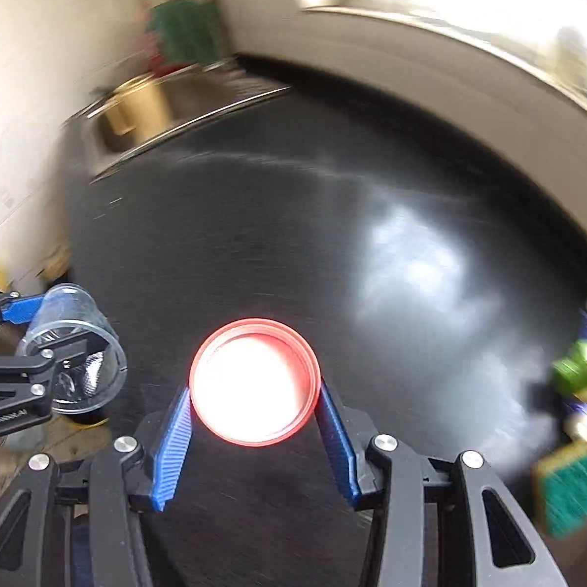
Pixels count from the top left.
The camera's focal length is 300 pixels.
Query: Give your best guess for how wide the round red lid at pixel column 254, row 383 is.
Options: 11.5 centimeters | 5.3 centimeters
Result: 5.3 centimeters
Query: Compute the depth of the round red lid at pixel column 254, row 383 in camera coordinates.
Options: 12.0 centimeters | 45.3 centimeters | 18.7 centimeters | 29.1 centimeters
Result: 12.0 centimeters
